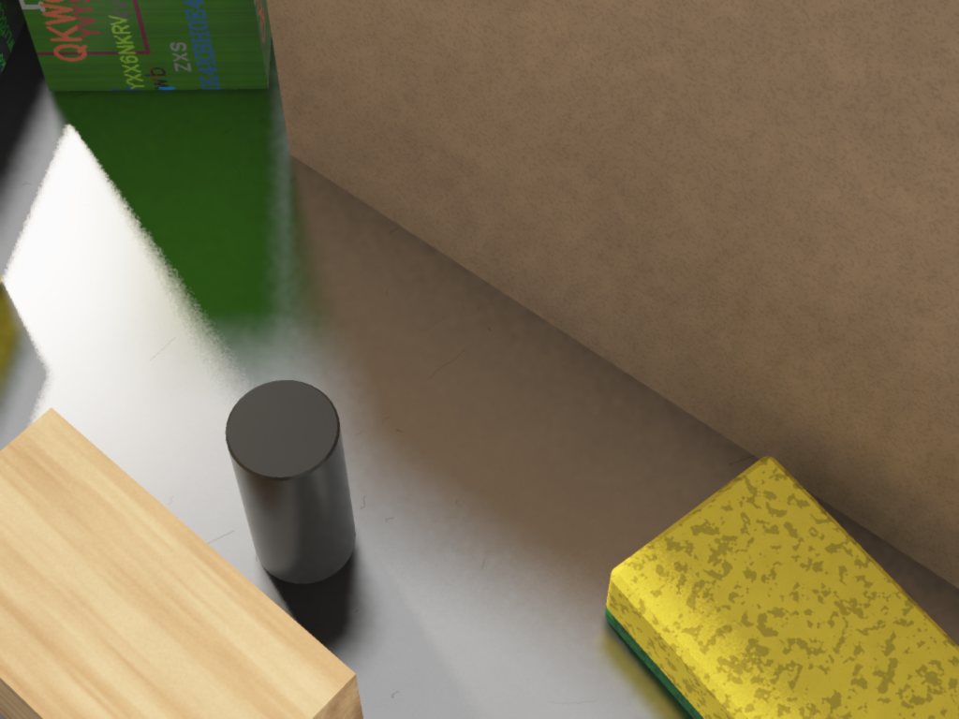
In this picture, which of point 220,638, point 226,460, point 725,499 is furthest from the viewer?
point 226,460

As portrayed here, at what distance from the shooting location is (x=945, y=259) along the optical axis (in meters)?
0.40

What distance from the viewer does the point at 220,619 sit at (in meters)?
0.41

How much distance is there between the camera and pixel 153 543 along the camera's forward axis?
16.69 inches

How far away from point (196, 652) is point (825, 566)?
16.8 centimetres

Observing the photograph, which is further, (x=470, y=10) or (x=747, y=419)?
(x=747, y=419)

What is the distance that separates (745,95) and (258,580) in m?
0.20

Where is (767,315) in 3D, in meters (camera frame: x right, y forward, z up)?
(0.074, 0.462, 0.011)

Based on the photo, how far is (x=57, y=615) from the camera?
415mm

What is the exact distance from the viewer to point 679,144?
432 mm

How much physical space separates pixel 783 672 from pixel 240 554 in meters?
0.15

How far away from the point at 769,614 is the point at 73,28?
282 mm

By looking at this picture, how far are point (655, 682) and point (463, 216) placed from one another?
0.15 metres

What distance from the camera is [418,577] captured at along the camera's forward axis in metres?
0.50

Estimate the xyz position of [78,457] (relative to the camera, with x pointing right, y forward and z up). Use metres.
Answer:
(-0.098, 0.435, -0.024)

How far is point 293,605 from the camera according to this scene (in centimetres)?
49.8

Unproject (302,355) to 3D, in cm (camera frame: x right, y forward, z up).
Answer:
(-5.3, 53.8, 0.1)

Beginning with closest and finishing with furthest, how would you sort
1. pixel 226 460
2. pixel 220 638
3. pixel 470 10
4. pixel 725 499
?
pixel 220 638 < pixel 470 10 < pixel 725 499 < pixel 226 460

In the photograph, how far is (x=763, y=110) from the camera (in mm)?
402

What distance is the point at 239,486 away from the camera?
464mm

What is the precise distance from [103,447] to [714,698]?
7.56 inches

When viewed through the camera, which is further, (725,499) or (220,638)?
(725,499)
